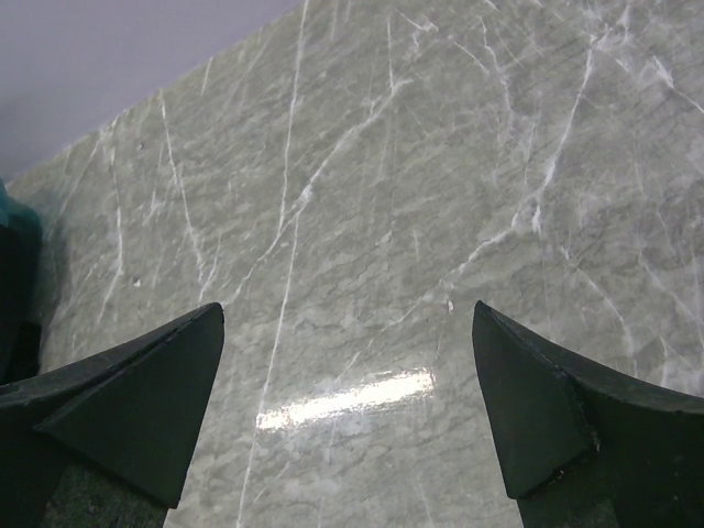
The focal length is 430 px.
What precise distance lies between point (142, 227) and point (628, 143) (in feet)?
1.676

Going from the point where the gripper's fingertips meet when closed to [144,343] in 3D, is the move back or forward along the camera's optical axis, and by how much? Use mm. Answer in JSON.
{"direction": "back", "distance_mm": 44}

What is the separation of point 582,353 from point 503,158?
16.3cm

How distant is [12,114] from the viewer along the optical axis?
1.987 ft

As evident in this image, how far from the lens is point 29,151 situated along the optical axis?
26.38 inches

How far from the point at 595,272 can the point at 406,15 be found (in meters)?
0.324

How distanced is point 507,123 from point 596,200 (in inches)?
3.91

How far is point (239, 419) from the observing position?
383 mm

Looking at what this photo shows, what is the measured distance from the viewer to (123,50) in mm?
548

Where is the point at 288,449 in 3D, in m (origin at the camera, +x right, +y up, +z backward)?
(-0.060, -0.154, -0.354)

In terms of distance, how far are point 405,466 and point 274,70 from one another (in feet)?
1.455

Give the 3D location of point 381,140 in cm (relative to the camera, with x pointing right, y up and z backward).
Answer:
(1.9, 11.6, -41.1)

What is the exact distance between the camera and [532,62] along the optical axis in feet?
1.210

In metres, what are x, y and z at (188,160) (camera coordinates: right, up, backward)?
(-0.211, 0.125, -0.525)

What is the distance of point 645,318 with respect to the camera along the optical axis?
0.909ft

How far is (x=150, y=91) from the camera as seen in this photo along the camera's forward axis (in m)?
0.607

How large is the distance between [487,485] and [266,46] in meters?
0.521

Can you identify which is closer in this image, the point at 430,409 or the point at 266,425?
the point at 430,409

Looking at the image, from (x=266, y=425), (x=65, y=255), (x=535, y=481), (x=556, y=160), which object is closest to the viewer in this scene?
(x=535, y=481)

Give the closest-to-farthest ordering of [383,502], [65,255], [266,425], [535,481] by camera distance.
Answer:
1. [535,481]
2. [383,502]
3. [266,425]
4. [65,255]

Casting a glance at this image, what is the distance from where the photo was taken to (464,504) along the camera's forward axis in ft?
0.946

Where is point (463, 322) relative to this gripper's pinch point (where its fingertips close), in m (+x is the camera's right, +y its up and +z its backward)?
(0.083, -0.027, -0.177)

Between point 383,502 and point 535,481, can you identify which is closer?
point 535,481

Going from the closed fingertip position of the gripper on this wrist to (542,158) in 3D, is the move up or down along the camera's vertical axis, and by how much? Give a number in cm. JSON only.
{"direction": "up", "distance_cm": 10.0}

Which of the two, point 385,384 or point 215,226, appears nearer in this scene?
point 385,384

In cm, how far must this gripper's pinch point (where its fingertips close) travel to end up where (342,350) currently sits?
21.9

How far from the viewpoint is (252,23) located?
54.4 centimetres
